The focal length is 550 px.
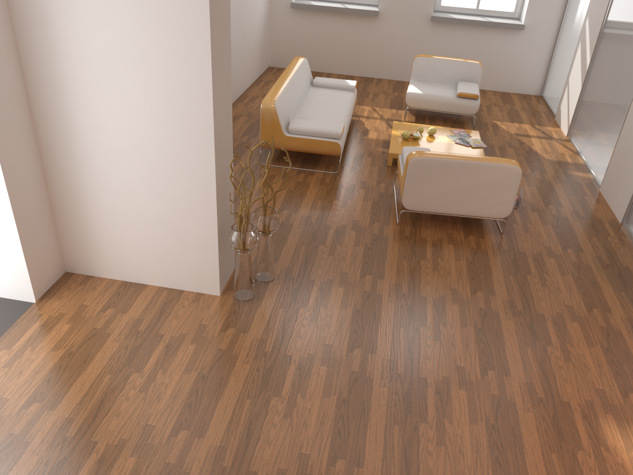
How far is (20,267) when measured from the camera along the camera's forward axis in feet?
11.2

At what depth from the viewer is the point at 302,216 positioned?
4729 millimetres

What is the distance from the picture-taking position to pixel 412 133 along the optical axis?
6.09m

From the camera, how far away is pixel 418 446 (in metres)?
2.77

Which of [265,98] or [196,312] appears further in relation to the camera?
[265,98]

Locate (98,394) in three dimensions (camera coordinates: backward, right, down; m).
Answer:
(-2.93, -1.16, 0.84)

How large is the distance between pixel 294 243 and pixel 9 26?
2.35 m

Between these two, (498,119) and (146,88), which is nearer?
(146,88)

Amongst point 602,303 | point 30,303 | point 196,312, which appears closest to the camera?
point 196,312

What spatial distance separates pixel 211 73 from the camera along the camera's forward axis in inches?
116

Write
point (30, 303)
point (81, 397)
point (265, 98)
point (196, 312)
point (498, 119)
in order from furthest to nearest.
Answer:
point (498, 119), point (265, 98), point (30, 303), point (196, 312), point (81, 397)

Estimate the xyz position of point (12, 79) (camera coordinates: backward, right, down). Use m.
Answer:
(-3.04, -1.69, -0.88)

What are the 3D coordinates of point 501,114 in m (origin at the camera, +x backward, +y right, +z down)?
(-7.49, 2.53, -1.68)

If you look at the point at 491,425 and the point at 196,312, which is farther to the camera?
the point at 196,312

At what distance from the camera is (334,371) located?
3.18 metres

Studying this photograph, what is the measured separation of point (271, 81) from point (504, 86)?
3560 mm

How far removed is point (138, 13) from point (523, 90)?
6996mm

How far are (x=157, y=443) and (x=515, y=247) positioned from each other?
3.16 m

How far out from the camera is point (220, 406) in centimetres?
291

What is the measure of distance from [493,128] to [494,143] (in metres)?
0.52

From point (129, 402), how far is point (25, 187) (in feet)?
4.73

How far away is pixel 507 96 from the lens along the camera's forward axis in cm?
825

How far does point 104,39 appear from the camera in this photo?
9.65ft
